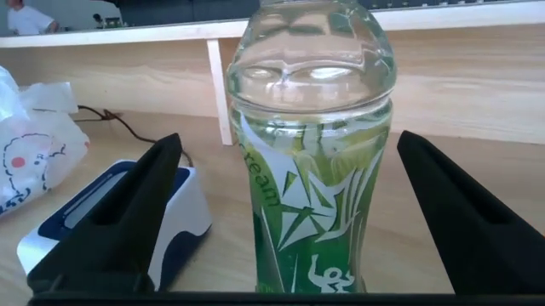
Q: Can you measure pixel [416, 147] to pixel [25, 122]? (Unit: mm)
A: 438 mm
Q: Not the pixel distance, the real one: how far is pixel [511, 85] from pixel [88, 94]? (Unit: mm)
A: 828 mm
Q: Estimate the distance from the camera to pixel [25, 122]. (Unit: mm)
A: 346 mm
Q: Along the viewing direction, how far away is pixel [88, 94]? (Unit: mm)
A: 676 mm
Q: Give me the depth of pixel [416, 147]. (Unit: mm)
A: 109 mm
